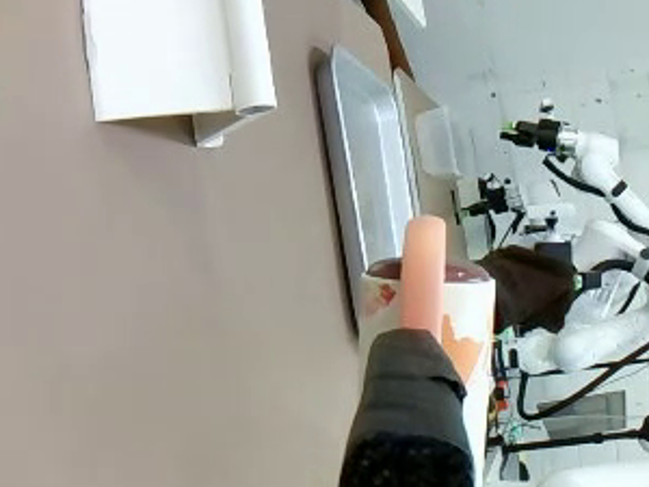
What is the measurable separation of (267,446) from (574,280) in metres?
0.602

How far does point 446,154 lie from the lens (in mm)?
2445

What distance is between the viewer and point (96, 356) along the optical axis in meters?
0.414

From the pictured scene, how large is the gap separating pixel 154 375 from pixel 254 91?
7.20 inches

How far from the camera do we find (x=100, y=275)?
431mm

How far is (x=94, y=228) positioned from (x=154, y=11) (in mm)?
141

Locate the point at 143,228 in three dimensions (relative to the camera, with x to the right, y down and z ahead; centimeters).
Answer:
(-11.3, -1.1, 48.6)

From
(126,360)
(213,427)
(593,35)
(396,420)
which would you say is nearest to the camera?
(396,420)

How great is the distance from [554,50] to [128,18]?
12.408ft

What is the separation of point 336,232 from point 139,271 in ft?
1.336

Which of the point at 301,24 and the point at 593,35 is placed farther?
the point at 593,35

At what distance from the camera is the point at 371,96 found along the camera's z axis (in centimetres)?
109.6

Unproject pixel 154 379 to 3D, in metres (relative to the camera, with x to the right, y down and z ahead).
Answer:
(-0.104, 0.082, 0.467)

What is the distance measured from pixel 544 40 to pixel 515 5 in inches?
9.46

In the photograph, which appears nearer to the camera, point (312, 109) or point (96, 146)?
point (96, 146)

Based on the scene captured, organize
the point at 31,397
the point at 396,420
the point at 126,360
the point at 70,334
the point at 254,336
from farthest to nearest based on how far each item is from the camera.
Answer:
1. the point at 254,336
2. the point at 126,360
3. the point at 70,334
4. the point at 31,397
5. the point at 396,420

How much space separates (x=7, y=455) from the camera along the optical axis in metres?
0.332

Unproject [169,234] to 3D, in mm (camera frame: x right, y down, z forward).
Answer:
(-102, -7, 514)

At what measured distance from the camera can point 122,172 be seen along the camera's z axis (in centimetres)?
47.1

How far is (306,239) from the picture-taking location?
2.511 feet

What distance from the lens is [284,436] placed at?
64.2cm

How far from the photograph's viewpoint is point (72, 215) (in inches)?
16.34

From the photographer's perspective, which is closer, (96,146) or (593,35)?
(96,146)
